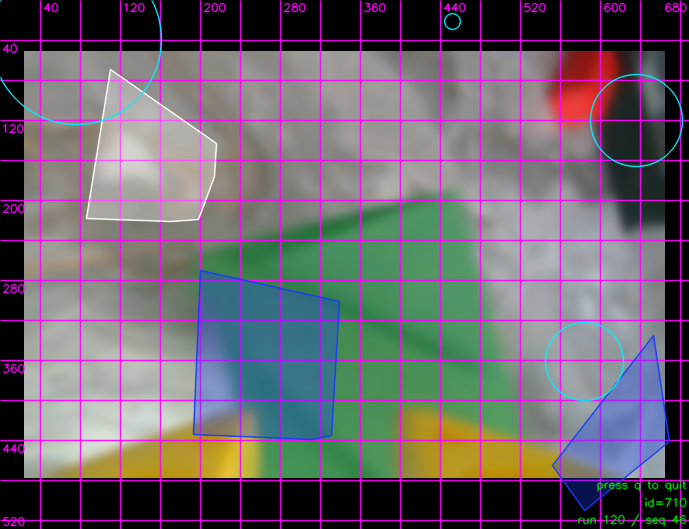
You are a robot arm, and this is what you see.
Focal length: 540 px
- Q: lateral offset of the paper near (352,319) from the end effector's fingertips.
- About 8 mm right.
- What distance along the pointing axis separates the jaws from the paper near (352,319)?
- 62 mm forward.
